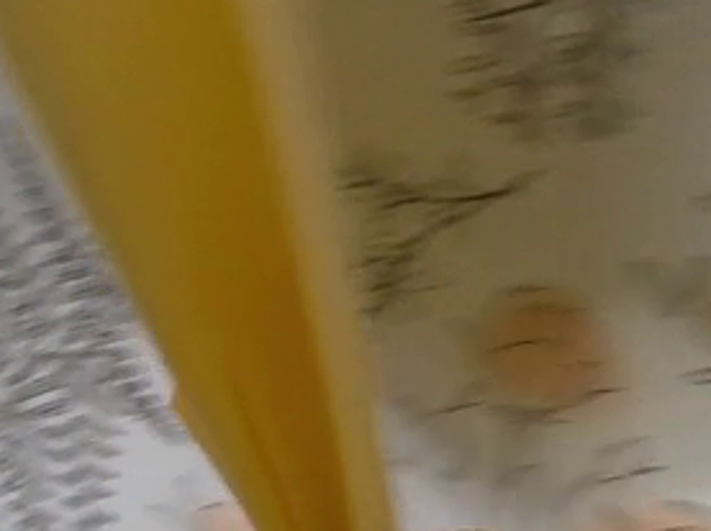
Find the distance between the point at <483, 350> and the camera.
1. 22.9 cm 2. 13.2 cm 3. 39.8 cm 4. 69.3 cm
2. 13.2 cm
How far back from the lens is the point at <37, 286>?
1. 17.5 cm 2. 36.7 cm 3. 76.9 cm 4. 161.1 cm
1. 17.5 cm
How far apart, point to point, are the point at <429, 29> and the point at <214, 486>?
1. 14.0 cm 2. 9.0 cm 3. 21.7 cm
2. 9.0 cm
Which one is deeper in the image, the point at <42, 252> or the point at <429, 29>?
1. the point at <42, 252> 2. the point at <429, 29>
1. the point at <42, 252>
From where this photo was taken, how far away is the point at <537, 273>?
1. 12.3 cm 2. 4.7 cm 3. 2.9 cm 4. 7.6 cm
1. 12.3 cm
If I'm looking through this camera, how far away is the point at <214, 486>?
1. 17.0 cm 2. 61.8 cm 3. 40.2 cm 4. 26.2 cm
1. 17.0 cm
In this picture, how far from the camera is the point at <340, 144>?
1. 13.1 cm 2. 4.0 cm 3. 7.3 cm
1. 13.1 cm
